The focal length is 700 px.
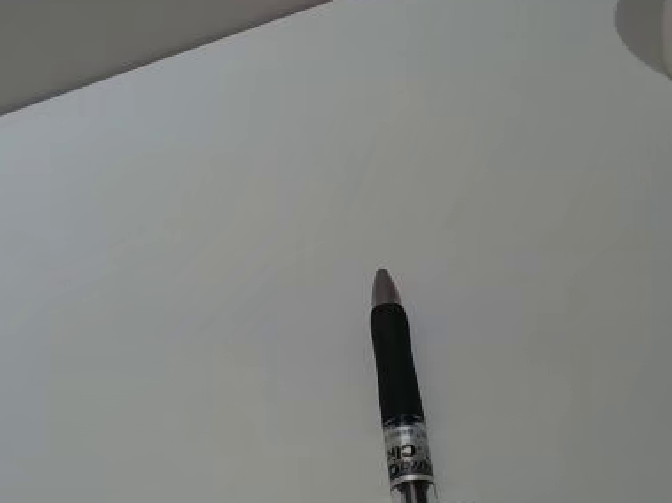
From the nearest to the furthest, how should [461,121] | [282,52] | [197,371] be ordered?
[197,371] < [461,121] < [282,52]

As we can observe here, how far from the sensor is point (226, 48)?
0.32 meters

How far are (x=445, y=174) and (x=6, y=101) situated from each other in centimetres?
19.0

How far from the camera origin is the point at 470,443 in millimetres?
183

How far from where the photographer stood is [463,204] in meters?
0.24

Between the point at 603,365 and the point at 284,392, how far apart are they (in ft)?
0.30

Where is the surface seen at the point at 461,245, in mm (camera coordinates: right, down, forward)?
(42, -2, 231)

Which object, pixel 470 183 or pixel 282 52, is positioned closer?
pixel 470 183

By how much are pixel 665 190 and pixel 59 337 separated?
208 millimetres

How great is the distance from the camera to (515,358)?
0.654ft

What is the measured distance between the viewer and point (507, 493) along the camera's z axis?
17.3 cm

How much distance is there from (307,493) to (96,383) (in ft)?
0.25

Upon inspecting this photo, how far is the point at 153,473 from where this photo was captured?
7.49 inches

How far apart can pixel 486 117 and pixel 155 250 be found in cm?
13.4

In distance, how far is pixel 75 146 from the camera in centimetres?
28.5

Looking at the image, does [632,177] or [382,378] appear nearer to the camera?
[382,378]

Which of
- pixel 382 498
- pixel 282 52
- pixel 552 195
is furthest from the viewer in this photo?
pixel 282 52

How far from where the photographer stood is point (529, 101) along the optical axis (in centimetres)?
27.6

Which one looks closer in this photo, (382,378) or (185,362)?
(382,378)

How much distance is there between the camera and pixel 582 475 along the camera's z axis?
173 millimetres

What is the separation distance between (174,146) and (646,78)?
189 mm

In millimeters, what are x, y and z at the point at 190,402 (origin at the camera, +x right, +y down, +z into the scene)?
(-42, 44, 204)

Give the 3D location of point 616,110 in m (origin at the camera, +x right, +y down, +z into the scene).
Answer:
(0.108, -0.054, 0.266)
